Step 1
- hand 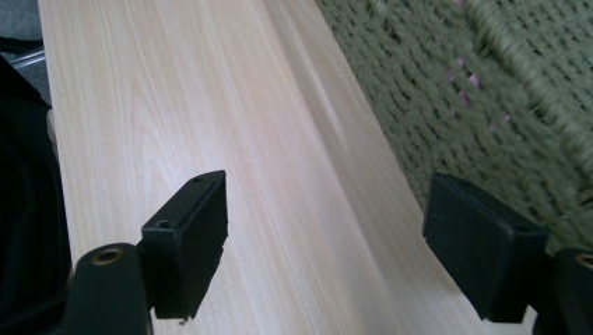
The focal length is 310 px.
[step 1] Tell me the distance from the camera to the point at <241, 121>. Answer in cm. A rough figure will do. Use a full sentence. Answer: The camera depth at the point at <241, 121> is 23 cm.
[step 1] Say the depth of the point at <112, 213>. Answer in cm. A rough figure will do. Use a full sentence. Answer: The point at <112, 213> sits 22 cm from the camera.
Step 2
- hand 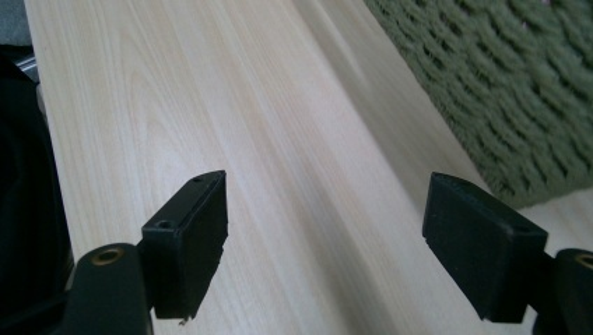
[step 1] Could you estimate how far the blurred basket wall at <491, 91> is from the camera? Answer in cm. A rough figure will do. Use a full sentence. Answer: The blurred basket wall at <491, 91> sits 11 cm from the camera.
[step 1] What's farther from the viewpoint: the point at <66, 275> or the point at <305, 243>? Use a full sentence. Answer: Checking the point at <66, 275> against the point at <305, 243>, the farther from the camera turns out to be the point at <66, 275>.
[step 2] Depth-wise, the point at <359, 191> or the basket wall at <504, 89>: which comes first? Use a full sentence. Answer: Looking at the point at <359, 191> and the basket wall at <504, 89>, what sits nearer the lens is the basket wall at <504, 89>.
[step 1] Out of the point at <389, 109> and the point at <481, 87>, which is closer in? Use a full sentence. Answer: Looking at the point at <389, 109> and the point at <481, 87>, the camera sits closer to the point at <481, 87>.
